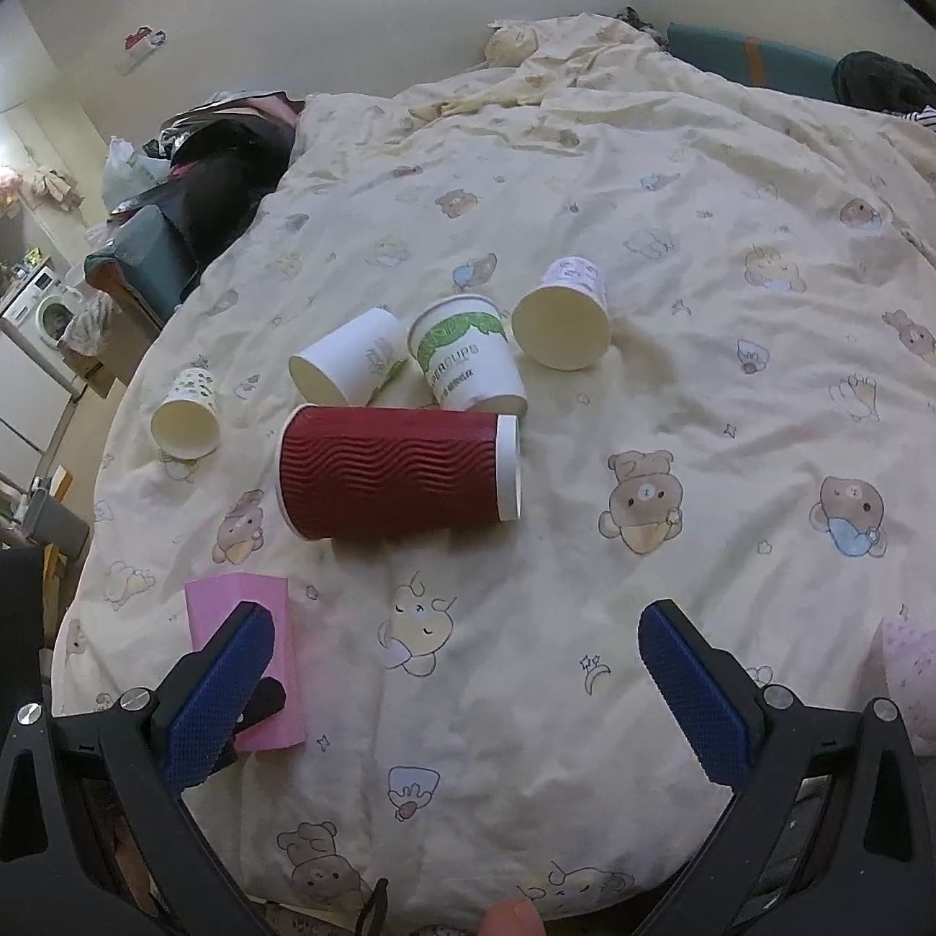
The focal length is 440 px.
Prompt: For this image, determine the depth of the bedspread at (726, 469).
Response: Around 0.228 m.

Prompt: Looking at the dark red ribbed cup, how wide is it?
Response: I'd put it at 0.075 m.

